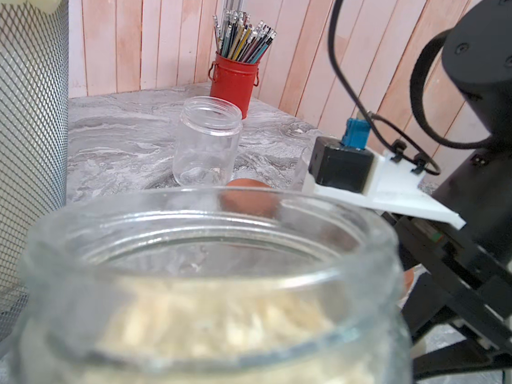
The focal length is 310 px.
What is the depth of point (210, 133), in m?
0.354
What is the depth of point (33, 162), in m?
0.171
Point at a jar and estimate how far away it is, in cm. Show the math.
Location: (209, 122)
Edges: (175, 137), (237, 148)
Apparent span = √((237 - 175)² + (148 - 137)²) = 63 px
Real span ≈ 7.8 cm
Depth = focal length · real span / apparent span = 310 · 7.8 / 63 = 38.4 cm
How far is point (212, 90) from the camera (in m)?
0.646
